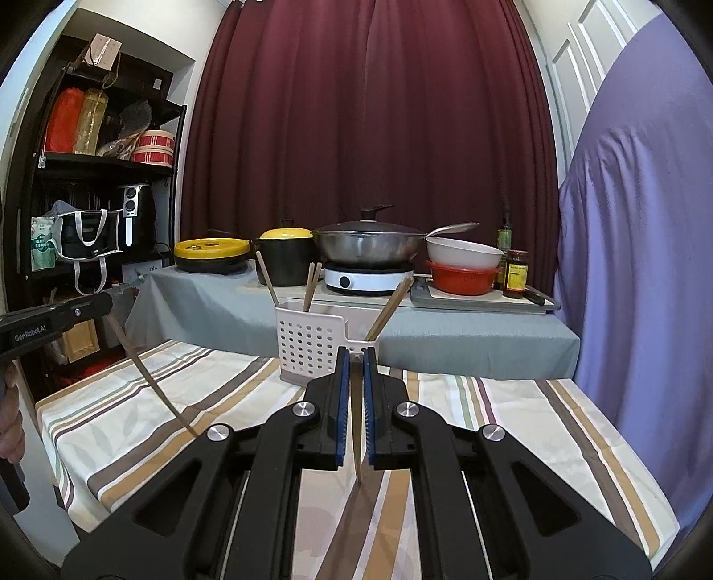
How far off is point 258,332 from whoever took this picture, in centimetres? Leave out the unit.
65.9

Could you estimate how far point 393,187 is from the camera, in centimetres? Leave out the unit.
102.6

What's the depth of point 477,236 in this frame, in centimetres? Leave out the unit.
101.4

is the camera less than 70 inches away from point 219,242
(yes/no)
yes

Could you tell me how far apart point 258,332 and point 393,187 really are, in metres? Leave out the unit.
0.740

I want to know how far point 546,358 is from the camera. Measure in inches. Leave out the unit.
20.1

